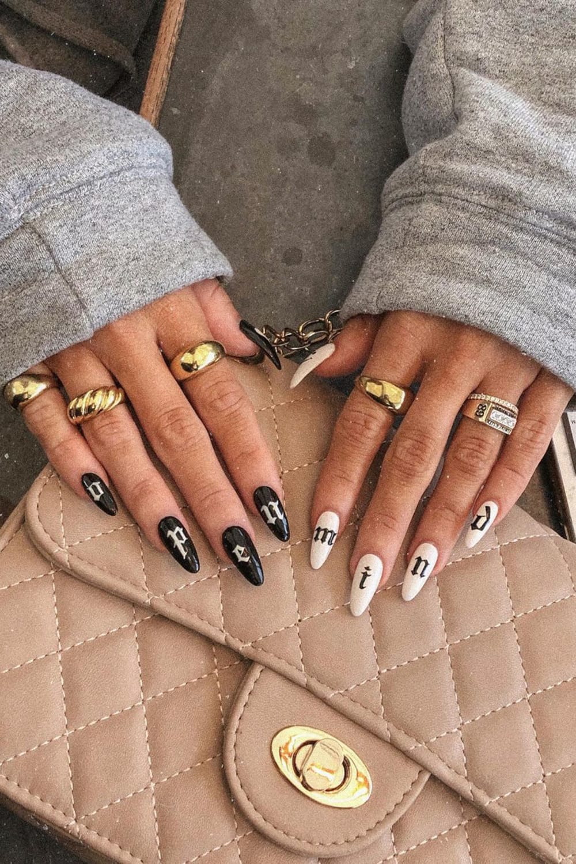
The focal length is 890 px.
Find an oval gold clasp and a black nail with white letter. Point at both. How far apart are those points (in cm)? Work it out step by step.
Oval gold clasp: pixel (321, 766), depth ≈ 30.3 cm
Black nail with white letter: pixel (243, 554), depth ≈ 31.8 cm
Difference across the image ≈ 7.5 cm
Depth difference = 31.8 − 30.3 = 1.5 cm
Total distance = √(difference across the image² + depth difference²) = √(7.5² + 1.5²) = 7.6 cm
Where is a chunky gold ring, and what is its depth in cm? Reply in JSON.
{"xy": [386, 393], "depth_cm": 34.3}
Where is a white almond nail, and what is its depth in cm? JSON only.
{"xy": [419, 569], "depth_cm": 32.2}
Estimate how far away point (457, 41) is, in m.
0.381
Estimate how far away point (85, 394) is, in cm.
33.9
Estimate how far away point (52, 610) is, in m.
0.317
